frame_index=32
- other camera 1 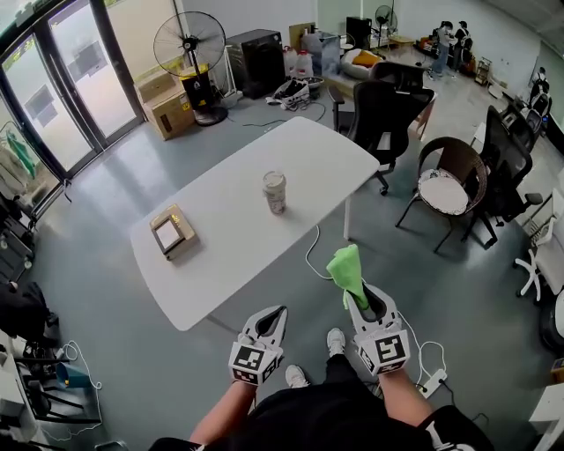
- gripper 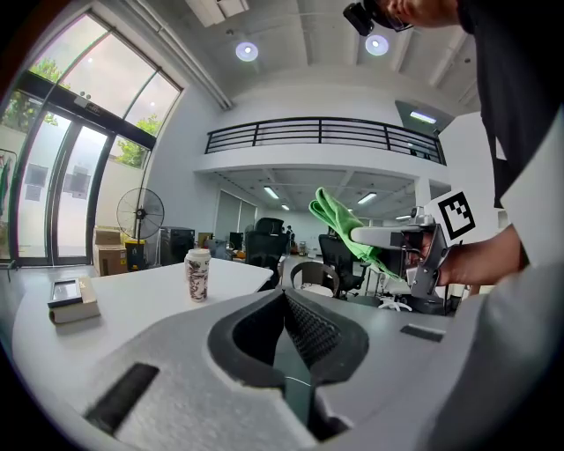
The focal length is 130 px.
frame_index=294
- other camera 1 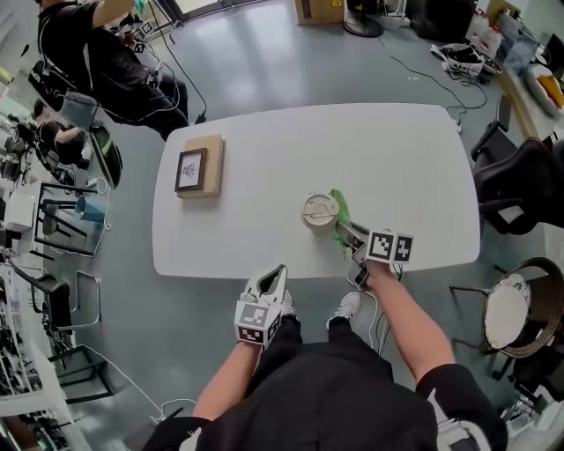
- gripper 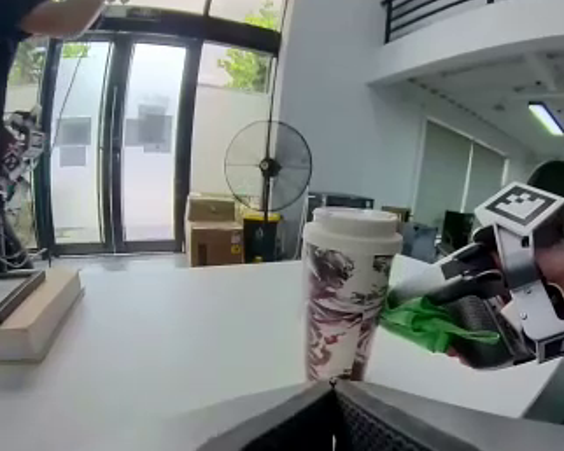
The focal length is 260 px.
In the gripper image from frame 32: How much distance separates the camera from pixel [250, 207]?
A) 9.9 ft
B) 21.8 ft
B) 21.8 ft
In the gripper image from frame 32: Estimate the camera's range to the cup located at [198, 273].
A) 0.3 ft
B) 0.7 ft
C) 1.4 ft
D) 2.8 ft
C) 1.4 ft
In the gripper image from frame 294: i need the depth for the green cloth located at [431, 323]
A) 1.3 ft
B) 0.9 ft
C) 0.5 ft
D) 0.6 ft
D) 0.6 ft
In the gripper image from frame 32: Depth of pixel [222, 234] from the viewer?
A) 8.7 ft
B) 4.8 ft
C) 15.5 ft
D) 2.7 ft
C) 15.5 ft
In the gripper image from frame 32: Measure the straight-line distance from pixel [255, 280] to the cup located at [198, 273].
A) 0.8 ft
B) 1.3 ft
B) 1.3 ft
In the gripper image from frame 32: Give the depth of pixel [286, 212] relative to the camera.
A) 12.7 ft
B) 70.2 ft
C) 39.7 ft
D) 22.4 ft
D) 22.4 ft
